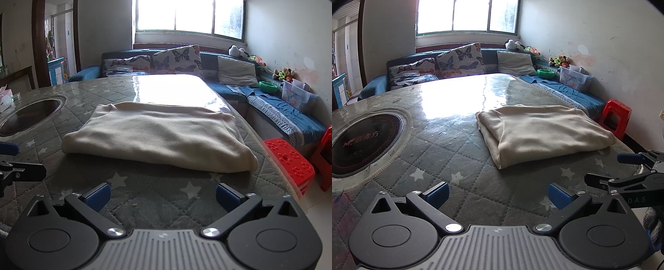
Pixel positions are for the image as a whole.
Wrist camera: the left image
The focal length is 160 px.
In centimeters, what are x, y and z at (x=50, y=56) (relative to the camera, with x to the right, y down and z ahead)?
(-269.8, -190.0, 277.6)

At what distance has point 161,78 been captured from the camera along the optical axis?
2.044 feet

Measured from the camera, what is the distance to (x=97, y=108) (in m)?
0.306

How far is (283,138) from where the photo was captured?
3.550ft

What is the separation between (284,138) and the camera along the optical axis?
107.8cm

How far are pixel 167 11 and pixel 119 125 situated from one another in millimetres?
2975

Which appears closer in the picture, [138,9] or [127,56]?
[127,56]

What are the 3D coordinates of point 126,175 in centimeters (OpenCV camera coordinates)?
(-4.8, 5.0, 19.3)

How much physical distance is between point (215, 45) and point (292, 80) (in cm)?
153.4

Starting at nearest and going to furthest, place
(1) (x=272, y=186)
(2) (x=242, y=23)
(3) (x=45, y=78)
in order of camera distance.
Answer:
1. (1) (x=272, y=186)
2. (3) (x=45, y=78)
3. (2) (x=242, y=23)

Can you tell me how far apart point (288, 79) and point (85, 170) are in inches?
83.86

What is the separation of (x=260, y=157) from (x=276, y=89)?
198.1cm

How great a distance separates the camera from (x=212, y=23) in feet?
7.934

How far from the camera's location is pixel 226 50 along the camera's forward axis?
7.822 ft

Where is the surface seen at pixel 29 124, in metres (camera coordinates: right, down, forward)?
(-0.363, -0.036, 0.319)

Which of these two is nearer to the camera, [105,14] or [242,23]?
[105,14]

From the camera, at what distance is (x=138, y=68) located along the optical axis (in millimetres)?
1884

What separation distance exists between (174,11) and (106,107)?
2923 millimetres

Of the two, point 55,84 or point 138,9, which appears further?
point 55,84

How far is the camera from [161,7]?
222.2 centimetres

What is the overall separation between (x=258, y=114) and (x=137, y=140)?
5.180ft

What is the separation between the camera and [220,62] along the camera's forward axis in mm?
1992

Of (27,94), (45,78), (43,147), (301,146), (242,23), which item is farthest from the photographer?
(242,23)
